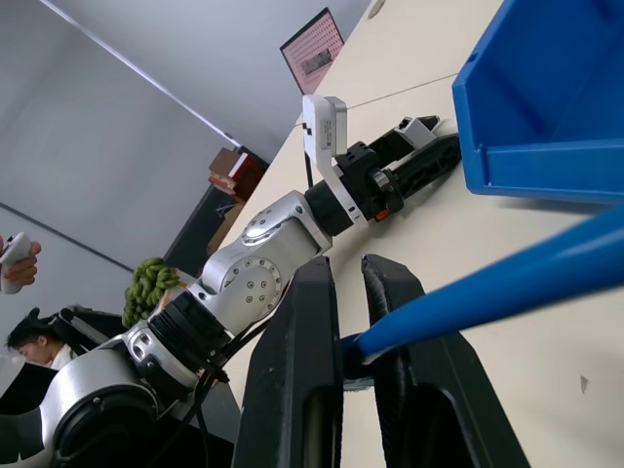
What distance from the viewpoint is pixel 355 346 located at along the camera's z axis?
72 millimetres

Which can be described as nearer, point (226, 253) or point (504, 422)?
point (504, 422)

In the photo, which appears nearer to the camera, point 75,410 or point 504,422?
point 504,422

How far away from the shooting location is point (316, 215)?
0.319m

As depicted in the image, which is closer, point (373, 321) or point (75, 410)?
point (373, 321)

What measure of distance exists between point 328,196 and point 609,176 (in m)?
0.193

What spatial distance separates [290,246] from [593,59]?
0.236 meters

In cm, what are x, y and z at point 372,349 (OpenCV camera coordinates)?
(1.1, 2.0, 6.7)

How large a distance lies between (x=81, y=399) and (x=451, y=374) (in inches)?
11.07

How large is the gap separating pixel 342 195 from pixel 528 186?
0.139m

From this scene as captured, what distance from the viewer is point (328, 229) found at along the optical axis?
324mm

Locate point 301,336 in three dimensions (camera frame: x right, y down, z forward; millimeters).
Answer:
(-1, 17, 65)

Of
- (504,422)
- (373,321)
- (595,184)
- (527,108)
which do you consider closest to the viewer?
(504,422)

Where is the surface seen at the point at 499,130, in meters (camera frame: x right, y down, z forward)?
(0.108, -0.058, 0.215)

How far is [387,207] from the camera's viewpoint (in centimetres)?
31.2

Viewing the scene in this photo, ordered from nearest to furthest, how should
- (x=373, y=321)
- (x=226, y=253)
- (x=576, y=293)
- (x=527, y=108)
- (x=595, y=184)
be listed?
(x=576, y=293)
(x=373, y=321)
(x=595, y=184)
(x=527, y=108)
(x=226, y=253)

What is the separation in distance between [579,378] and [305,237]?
20.4cm

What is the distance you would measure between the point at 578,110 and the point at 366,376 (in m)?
0.240

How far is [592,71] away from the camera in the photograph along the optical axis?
0.767 ft

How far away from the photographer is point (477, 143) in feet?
0.691

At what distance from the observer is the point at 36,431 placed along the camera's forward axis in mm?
261

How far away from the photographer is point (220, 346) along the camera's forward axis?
30.7 centimetres

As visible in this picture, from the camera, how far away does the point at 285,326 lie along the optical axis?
6.8 cm
